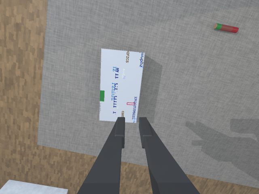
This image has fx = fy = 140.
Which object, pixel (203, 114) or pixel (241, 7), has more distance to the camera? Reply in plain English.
The more distant is pixel (203, 114).
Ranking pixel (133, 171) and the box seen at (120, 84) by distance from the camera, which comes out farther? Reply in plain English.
The farther one is pixel (133, 171).
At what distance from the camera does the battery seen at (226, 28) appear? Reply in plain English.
I'd estimate 259 mm.
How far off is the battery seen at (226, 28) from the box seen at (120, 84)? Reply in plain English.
The distance is about 228 mm.
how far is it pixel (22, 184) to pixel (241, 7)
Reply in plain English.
The distance is about 1925 mm.
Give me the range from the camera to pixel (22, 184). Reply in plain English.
Close to 1316 mm.
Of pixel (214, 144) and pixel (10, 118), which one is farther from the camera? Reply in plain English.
It's pixel (10, 118).
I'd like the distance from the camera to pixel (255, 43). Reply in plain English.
279 mm.
